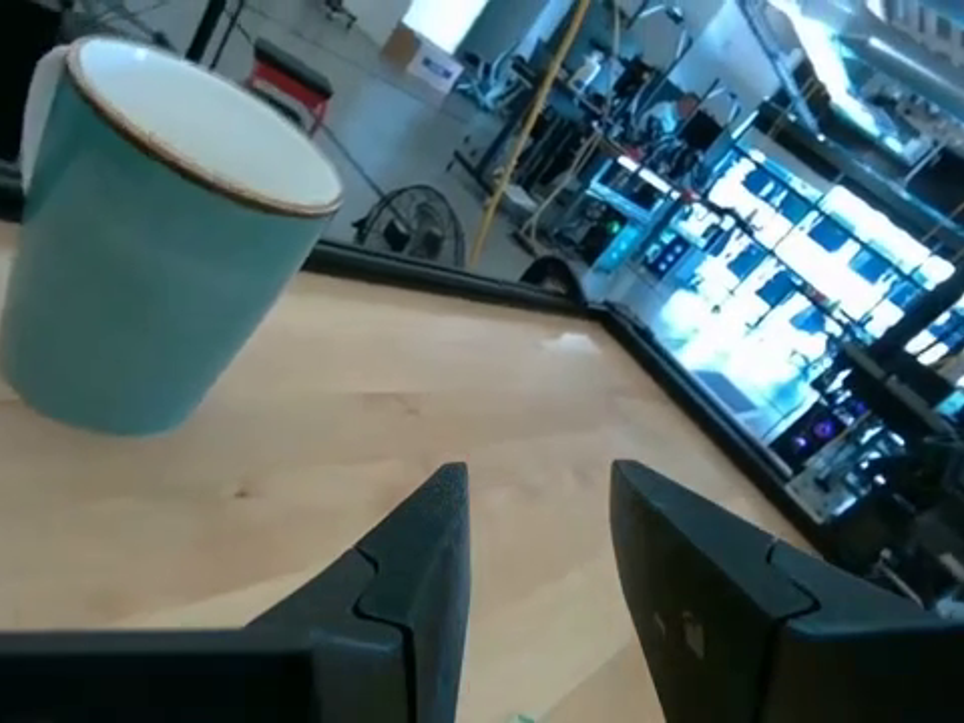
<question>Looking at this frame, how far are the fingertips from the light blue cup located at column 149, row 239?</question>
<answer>About 0.158 m straight-line.</answer>
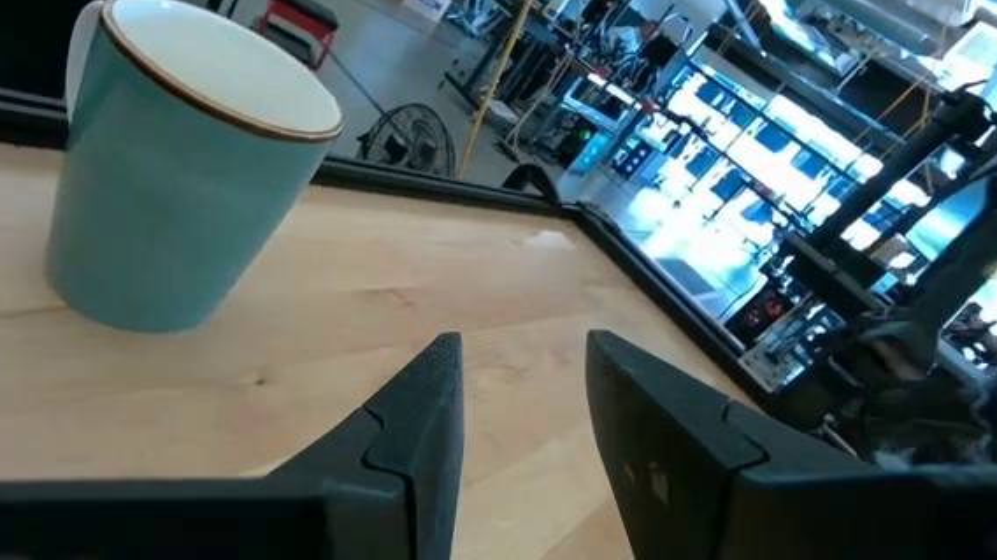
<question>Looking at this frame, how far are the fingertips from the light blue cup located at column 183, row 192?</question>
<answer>About 0.160 m straight-line.</answer>
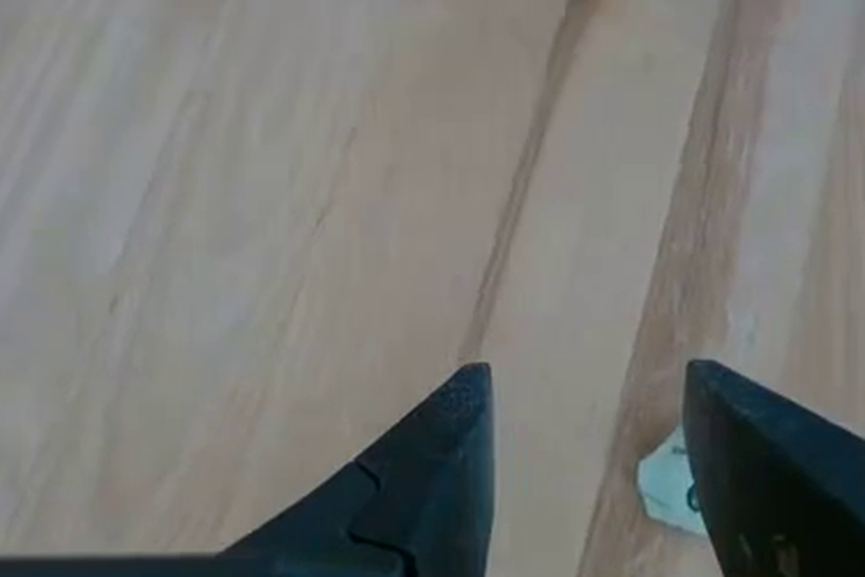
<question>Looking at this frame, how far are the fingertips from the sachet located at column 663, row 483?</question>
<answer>About 0.120 m straight-line.</answer>
